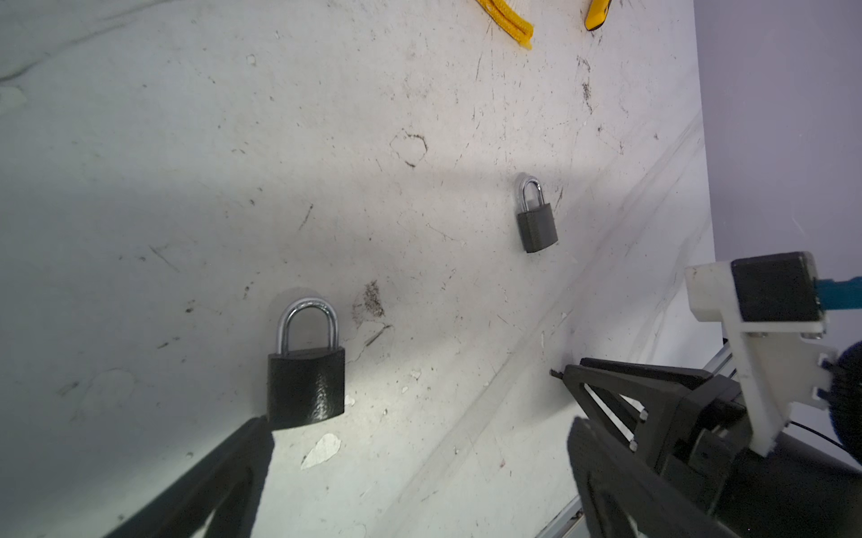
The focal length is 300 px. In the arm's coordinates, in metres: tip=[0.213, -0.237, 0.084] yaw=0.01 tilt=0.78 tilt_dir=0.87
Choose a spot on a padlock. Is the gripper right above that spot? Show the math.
Padlock: at (306, 372)
Going straight down, the gripper lands at: (346, 386)
Gap right in the image ≈ -0.022 m
Gap up in the image ≈ 0.011 m
Image right, in the arm's axes = (cos(yaw), sin(yaw)) = (cos(0.01), sin(0.01)) = (1.000, 0.010)
Image up, in the arm's axes = (-sin(yaw), cos(yaw)) = (-0.010, 1.000)
Move = gap right · image right + gap up · image up = -0.022 · (1.000, 0.010) + 0.011 · (-0.010, 1.000) = (-0.022, 0.011) m
New position = tip + move = (0.213, -0.237) + (-0.022, 0.011) = (0.191, -0.226) m
Distance to move = √((-0.022)² + 0.011²) = 0.025 m
Lined up (within 0.02 m)? 0.025 ≥ 0.02, so no
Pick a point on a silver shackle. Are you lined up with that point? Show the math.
Silver shackle: at (312, 301)
Going straight down, the gripper lands at: (346, 386)
Gap right in the image ≈ -0.020 m
Gap up in the image ≈ 0.040 m
Image right, in the arm's axes = (cos(yaw), sin(yaw)) = (cos(0.01), sin(0.01)) = (1.000, 0.010)
Image up, in the arm's axes = (-sin(yaw), cos(yaw)) = (-0.010, 1.000)
Move = gap right · image right + gap up · image up = -0.020 · (1.000, 0.010) + 0.040 · (-0.010, 1.000) = (-0.020, 0.040) m
New position = tip + move = (0.213, -0.237) + (-0.020, 0.040) = (0.193, -0.197) m
Distance to move = √((-0.020)² + 0.040²) = 0.045 m
Lined up (within 0.02 m)? 0.045 ≥ 0.02, so no
